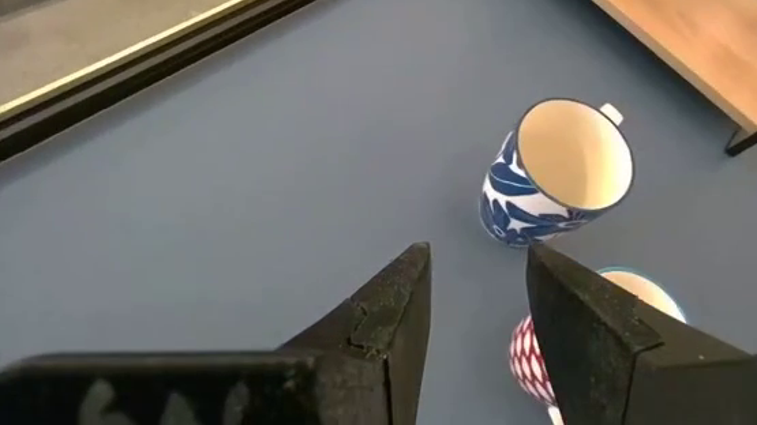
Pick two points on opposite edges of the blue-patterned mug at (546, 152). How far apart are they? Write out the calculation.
Physical span ≈ 8.4 cm
Edge pixels: (534, 107), (568, 230)
Span in the image = √((568 − 534)² + (230 − 107)²) = 128 px
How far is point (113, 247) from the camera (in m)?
0.29
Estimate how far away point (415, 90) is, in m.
0.40
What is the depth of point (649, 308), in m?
0.07
